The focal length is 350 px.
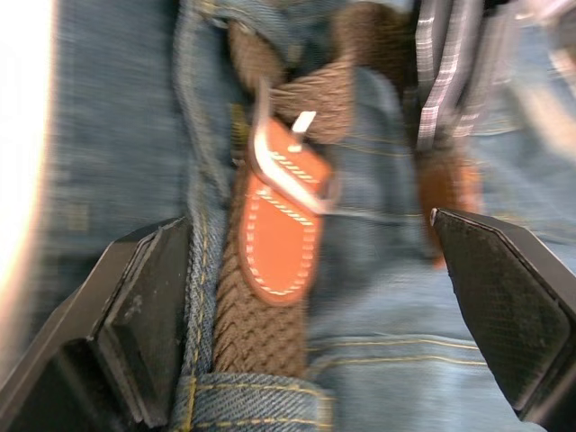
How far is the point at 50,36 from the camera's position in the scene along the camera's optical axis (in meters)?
0.11

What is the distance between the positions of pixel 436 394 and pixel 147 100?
135 millimetres

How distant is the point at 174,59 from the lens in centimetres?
12.5

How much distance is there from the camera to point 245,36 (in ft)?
0.41

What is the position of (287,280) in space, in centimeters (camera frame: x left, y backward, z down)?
(0.0, -9.8, 1.9)

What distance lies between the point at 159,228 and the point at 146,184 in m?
0.03

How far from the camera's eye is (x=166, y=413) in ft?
0.24

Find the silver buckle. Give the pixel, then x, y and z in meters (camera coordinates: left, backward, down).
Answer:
(280, 180), at (0.002, -0.107, -0.010)

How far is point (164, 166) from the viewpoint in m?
0.11

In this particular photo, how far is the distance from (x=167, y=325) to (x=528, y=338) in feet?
0.24

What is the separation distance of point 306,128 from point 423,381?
0.297 feet

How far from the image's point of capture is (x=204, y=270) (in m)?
0.10

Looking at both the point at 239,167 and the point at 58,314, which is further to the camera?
the point at 239,167

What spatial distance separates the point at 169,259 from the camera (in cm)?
8.0

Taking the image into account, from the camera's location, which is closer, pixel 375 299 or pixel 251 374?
pixel 251 374

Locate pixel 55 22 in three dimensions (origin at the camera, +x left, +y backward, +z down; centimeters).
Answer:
(7.8, -11.8, -6.4)

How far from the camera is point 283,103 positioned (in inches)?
4.63

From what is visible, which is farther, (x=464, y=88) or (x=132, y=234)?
(x=464, y=88)
